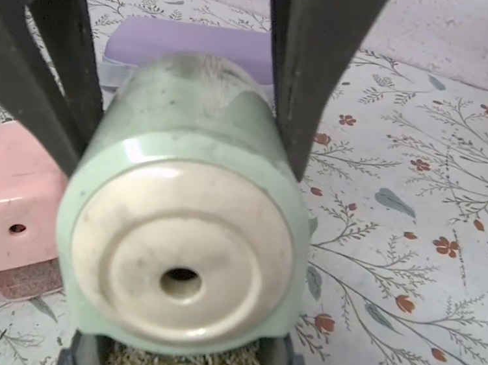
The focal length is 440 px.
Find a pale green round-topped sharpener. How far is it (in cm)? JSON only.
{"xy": [180, 214], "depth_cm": 8.4}
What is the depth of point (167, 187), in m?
0.083
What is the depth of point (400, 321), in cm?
26.0
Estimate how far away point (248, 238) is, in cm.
8.6
